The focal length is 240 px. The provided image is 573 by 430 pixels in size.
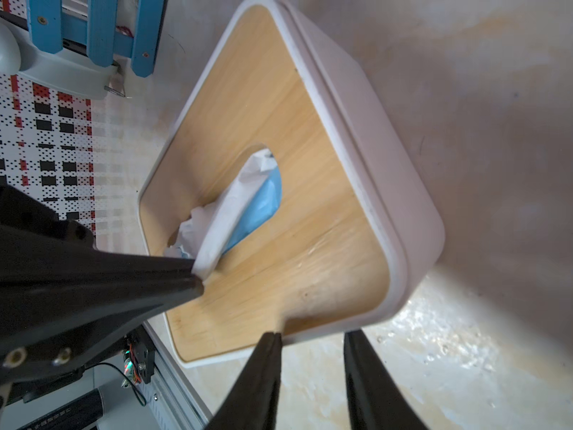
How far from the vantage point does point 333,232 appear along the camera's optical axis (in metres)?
0.080

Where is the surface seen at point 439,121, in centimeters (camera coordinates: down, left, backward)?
(-4.1, -7.3, -10.7)

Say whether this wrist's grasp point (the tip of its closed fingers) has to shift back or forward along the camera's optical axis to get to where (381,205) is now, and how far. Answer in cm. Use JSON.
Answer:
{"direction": "back", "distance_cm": 2.4}

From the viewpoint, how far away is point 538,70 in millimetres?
83

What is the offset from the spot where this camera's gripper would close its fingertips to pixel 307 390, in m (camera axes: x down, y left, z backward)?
(0.073, -0.006, -0.086)

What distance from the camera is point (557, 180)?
82 mm

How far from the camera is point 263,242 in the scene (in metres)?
0.105

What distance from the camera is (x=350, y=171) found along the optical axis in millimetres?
73

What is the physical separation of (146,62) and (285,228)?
1.055 ft

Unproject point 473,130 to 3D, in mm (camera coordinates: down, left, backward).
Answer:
(-35, -83, -99)

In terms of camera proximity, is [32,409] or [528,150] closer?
[528,150]

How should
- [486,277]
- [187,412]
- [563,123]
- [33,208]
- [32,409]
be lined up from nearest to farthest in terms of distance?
[563,123], [486,277], [33,208], [187,412], [32,409]

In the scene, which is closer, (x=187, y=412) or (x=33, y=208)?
(x=33, y=208)

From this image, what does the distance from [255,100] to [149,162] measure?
305 millimetres

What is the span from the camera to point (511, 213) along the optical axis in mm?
92

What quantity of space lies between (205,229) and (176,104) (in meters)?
0.217

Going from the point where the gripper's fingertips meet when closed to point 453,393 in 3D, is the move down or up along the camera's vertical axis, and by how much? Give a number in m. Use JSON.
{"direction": "down", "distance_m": 0.033}

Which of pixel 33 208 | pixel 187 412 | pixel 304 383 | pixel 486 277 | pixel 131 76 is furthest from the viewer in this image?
pixel 131 76

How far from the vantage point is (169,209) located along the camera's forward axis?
6.55 inches

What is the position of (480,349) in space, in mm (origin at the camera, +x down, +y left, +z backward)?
(58, -90, -104)

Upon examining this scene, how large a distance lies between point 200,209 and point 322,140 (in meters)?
0.084

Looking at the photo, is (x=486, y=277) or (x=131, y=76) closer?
(x=486, y=277)

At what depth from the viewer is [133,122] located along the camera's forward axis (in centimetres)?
38.1

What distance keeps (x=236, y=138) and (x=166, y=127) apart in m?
0.237

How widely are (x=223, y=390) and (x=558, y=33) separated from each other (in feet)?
1.134

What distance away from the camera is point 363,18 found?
12.8 cm

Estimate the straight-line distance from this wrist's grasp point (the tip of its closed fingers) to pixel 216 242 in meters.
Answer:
0.060
